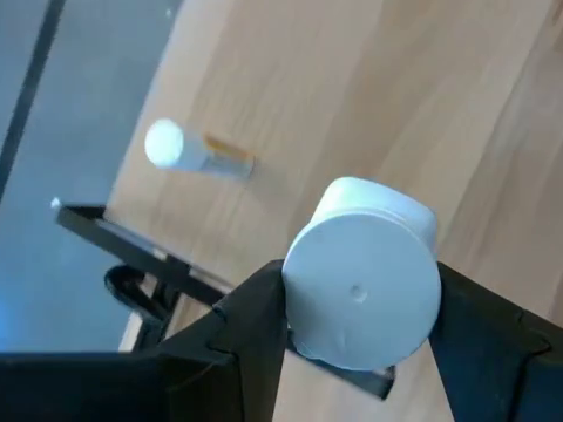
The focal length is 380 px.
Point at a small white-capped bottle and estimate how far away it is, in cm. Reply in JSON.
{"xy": [180, 150], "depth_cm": 15.1}
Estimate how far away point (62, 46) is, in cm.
140.5
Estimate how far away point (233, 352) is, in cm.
5.9
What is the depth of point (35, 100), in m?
1.434
